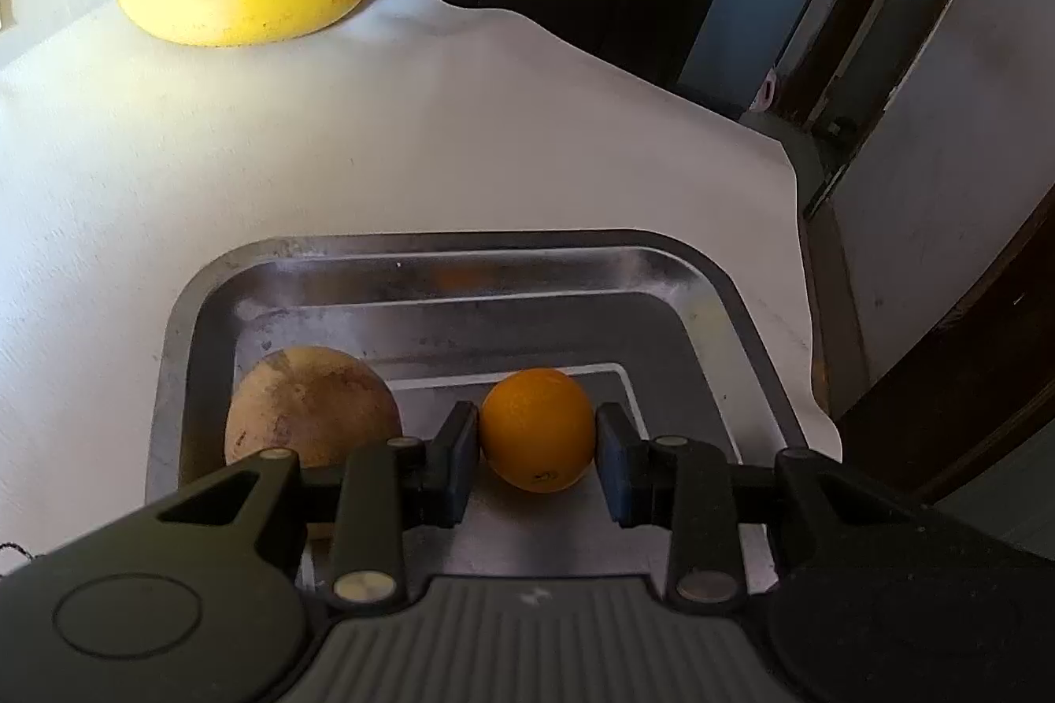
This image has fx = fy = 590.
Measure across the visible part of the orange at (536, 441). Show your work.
Actual size ≈ 3.2 cm
Edge pixels: (536, 368), (536, 491)
Apparent size = 491 − 368 = 123 px
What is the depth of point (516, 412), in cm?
13.9
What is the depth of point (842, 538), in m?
0.063
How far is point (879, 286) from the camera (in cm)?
107.6
